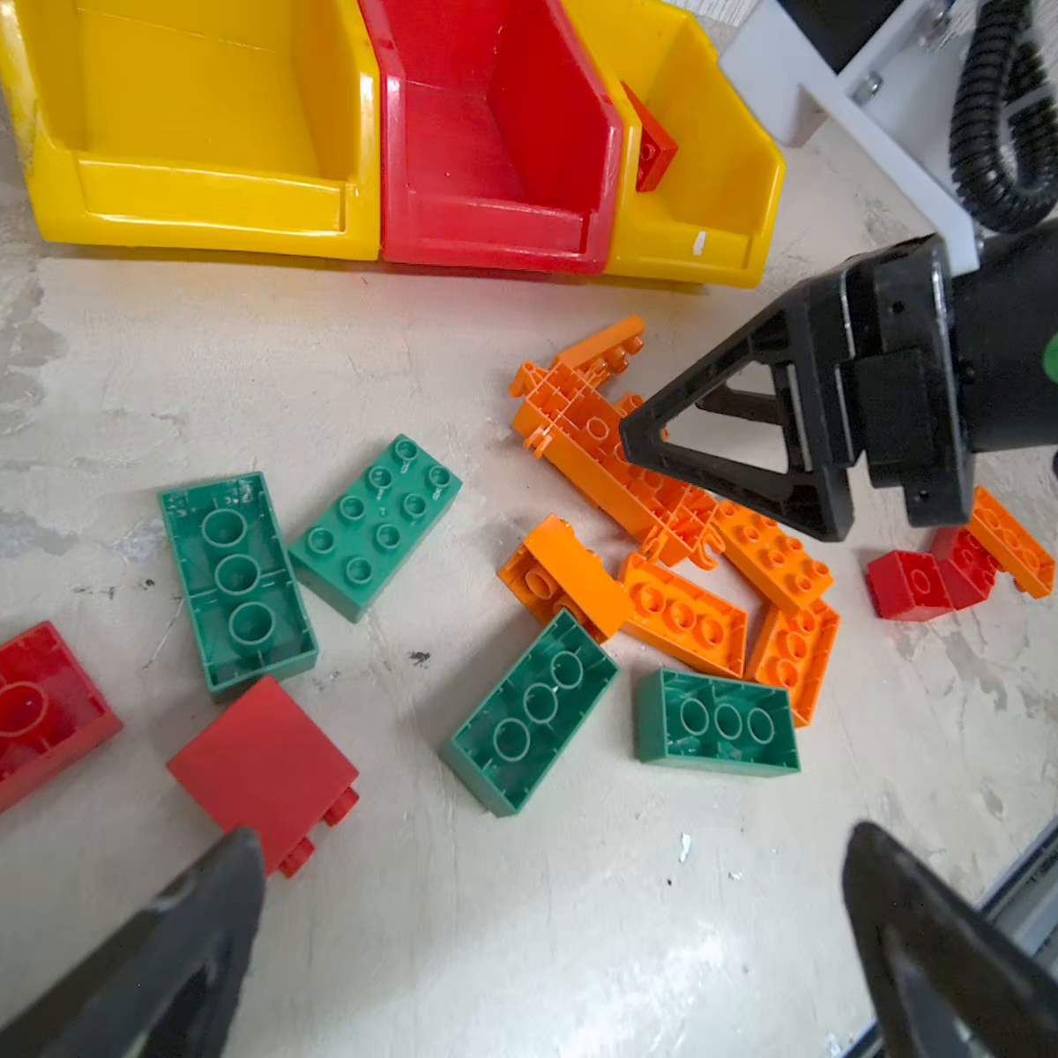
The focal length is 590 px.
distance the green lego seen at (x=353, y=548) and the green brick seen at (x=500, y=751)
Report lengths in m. That's roughly 0.083 m.
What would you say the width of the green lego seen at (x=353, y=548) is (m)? Best guess: 0.032 m.
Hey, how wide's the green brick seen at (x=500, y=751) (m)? 0.032 m
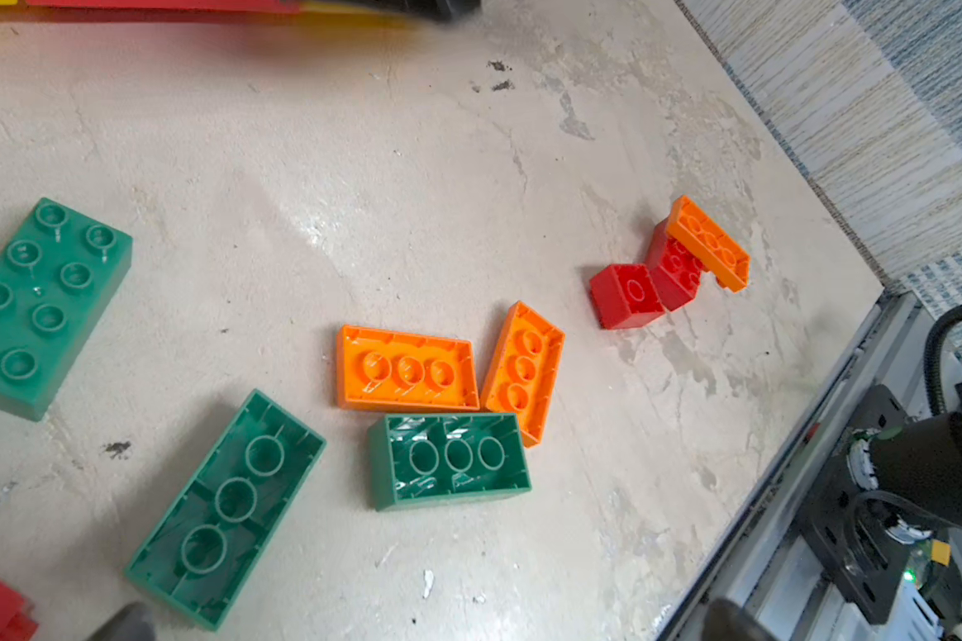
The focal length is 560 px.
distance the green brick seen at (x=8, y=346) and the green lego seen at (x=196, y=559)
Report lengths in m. That's roughly 0.084 m.
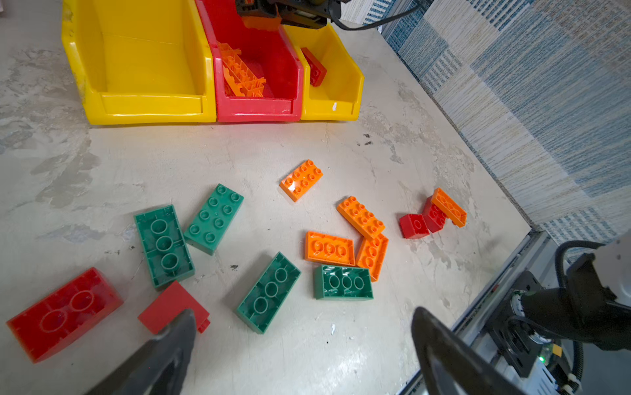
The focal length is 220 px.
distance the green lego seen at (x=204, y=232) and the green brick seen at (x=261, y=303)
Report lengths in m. That's roughly 0.084 m.
